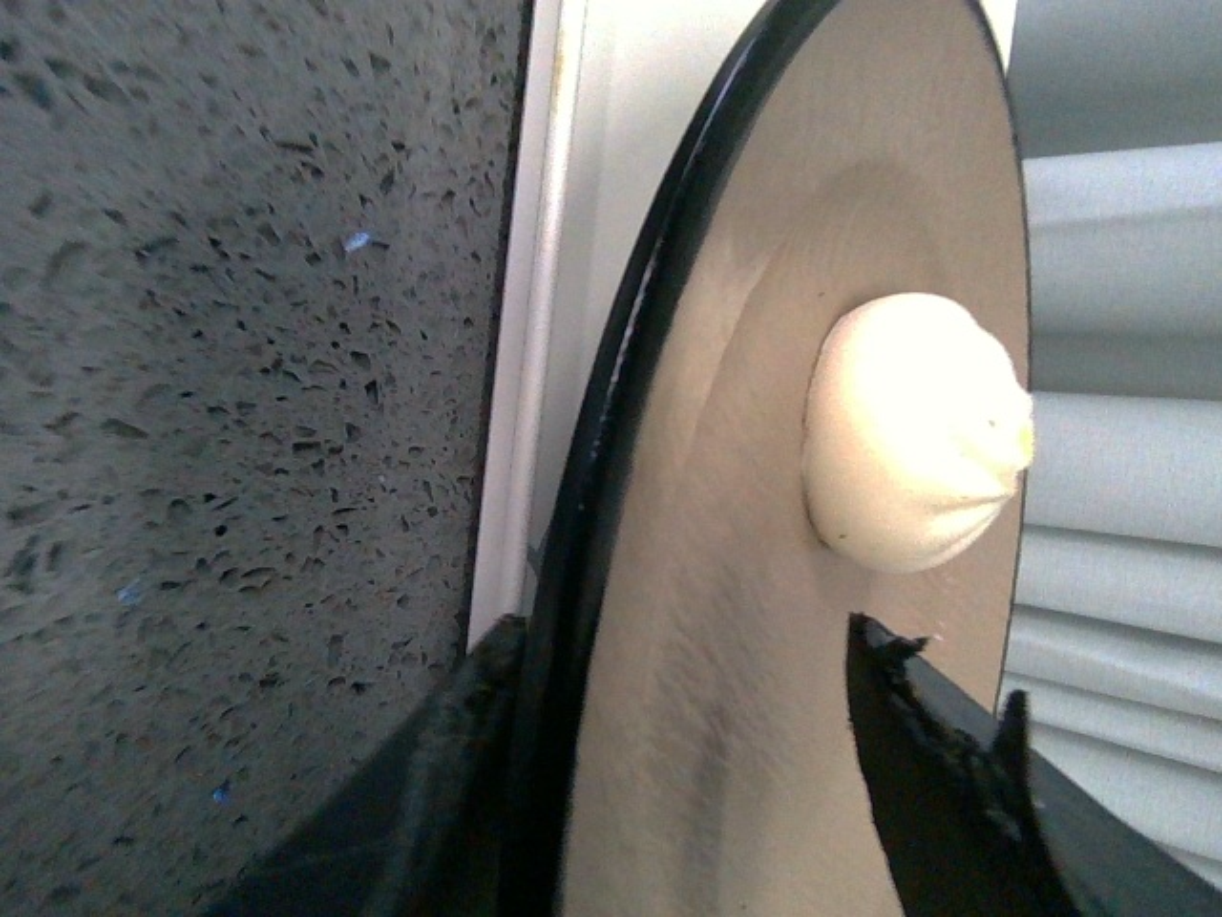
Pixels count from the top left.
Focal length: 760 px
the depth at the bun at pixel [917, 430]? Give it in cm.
13.7 centimetres
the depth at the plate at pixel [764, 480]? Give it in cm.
13.7 centimetres
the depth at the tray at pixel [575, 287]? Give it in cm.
12.1 centimetres
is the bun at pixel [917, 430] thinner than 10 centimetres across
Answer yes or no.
Yes
